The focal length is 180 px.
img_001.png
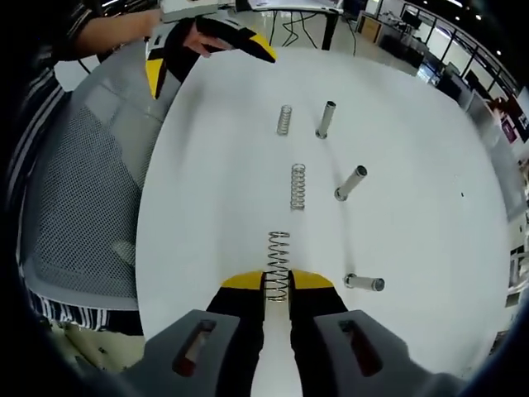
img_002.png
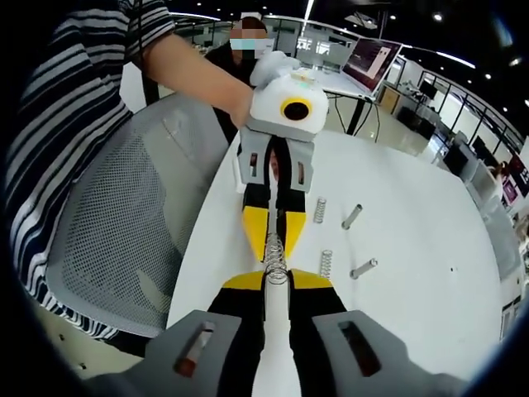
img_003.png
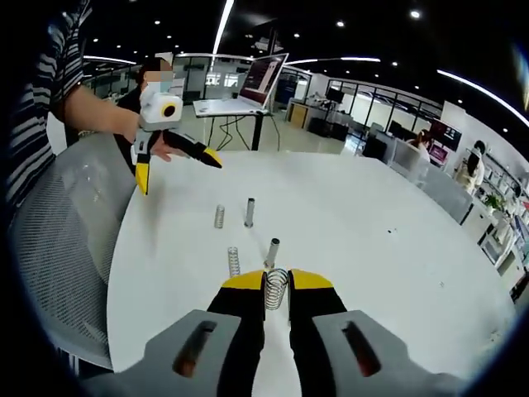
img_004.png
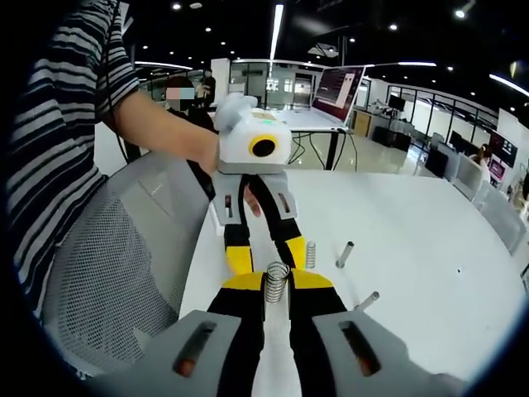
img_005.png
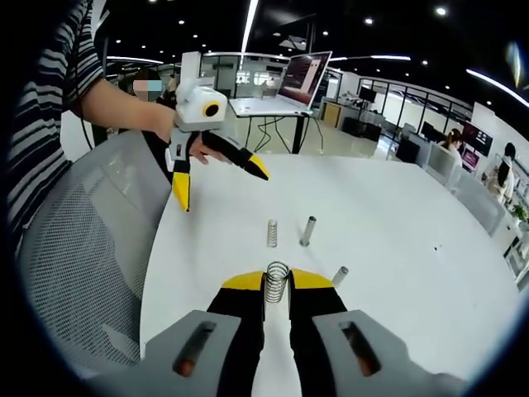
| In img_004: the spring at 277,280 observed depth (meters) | 0.116 |
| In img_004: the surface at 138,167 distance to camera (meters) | 0.239 |
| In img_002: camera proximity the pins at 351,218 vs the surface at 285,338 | surface at 285,338 |
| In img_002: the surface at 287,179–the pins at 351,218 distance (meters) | 0.151 |
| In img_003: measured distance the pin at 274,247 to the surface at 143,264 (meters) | 0.203 |
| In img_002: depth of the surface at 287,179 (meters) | 0.186 |
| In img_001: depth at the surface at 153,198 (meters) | 0.194 |
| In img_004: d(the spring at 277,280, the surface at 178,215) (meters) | 0.271 |
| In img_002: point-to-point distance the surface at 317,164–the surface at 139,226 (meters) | 0.382 |
